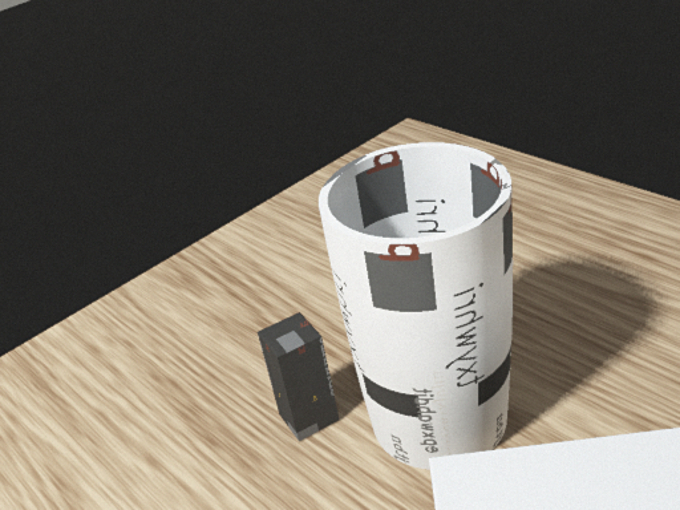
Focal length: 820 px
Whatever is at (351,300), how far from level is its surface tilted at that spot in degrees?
88°
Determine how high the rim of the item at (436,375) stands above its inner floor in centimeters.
11.2 centimeters
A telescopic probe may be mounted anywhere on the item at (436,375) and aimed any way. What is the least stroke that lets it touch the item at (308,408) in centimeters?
1.1 centimeters
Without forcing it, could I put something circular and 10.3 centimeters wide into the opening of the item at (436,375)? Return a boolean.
false
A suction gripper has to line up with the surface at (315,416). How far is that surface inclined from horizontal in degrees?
90°
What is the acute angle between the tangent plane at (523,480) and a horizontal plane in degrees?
0°
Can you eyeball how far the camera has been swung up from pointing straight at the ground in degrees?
55°
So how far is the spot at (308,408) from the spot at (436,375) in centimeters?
7.3 centimeters
